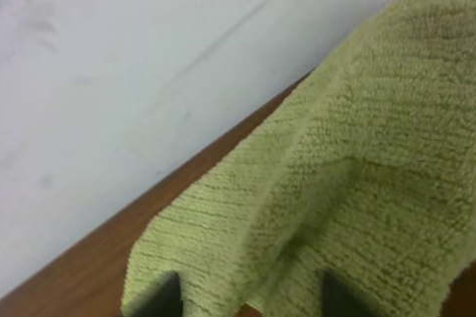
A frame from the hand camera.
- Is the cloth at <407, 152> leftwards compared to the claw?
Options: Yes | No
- No
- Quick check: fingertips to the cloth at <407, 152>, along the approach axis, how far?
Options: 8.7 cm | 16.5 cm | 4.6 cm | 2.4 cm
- 2.4 cm
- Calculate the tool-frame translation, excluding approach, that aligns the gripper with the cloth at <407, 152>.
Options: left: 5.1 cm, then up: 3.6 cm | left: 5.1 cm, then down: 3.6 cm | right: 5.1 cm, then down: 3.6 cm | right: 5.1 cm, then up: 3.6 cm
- right: 5.1 cm, then up: 3.6 cm
